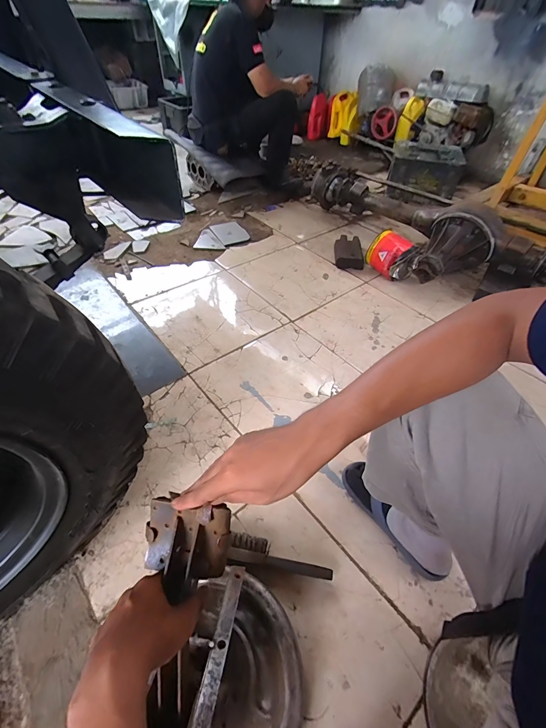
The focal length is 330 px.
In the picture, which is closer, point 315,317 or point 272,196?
point 315,317

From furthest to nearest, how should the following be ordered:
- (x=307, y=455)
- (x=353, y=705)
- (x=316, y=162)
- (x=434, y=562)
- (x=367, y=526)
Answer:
(x=316, y=162) → (x=367, y=526) → (x=434, y=562) → (x=353, y=705) → (x=307, y=455)

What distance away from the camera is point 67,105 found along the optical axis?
47.2cm

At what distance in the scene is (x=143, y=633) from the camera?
0.273m

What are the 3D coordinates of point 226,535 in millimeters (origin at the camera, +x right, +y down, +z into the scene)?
(-52, 192, 370)

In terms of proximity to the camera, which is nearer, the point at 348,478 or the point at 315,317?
the point at 348,478

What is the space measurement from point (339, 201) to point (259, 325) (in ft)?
3.319

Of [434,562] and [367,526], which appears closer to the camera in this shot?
[434,562]

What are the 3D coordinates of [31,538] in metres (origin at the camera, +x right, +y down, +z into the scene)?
(-0.361, 0.260, 0.493)

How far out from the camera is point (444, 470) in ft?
1.300

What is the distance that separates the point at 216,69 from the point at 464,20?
1.241 m

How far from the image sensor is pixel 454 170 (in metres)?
1.837

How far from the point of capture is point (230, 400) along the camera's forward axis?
90.8 centimetres

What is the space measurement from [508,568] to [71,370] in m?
0.528

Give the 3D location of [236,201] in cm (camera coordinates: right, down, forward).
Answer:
(-20.0, -88.1, 178.9)

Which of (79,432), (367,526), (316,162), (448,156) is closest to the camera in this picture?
(79,432)

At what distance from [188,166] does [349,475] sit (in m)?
1.946

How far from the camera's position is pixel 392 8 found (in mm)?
1723

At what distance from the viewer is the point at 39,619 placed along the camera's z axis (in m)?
0.571

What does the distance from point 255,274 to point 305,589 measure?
106.7 cm

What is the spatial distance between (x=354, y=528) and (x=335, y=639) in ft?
0.617

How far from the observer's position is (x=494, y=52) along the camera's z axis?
159.5 cm

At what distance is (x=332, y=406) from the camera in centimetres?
32.4
